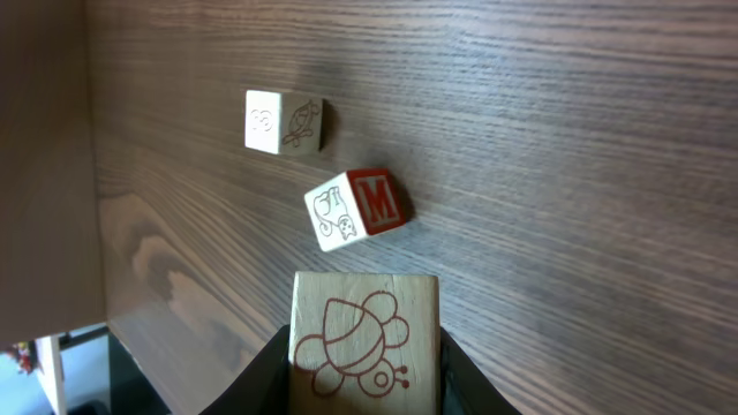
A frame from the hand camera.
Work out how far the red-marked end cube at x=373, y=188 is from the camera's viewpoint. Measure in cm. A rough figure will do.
17 cm

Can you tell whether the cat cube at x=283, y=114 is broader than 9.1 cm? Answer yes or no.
No

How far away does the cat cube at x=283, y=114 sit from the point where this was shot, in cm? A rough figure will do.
18 cm

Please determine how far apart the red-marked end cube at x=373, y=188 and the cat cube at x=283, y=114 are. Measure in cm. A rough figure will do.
6 cm

